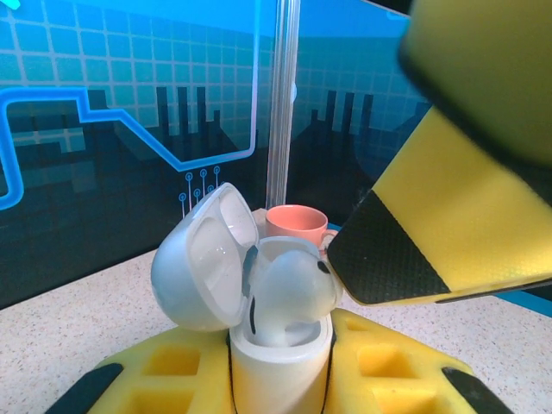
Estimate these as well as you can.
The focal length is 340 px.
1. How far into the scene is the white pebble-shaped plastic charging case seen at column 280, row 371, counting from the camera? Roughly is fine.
60 mm
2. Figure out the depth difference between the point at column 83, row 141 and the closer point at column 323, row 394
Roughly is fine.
432 mm
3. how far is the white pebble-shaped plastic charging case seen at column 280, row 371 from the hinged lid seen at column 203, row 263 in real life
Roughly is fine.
24 mm
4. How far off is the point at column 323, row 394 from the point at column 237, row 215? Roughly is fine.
50 mm
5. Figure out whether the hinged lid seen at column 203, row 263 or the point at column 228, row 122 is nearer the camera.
the hinged lid seen at column 203, row 263
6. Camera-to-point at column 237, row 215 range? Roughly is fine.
96 mm
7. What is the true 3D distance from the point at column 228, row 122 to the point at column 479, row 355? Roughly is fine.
598 mm
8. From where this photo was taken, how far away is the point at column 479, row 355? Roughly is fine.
439 mm
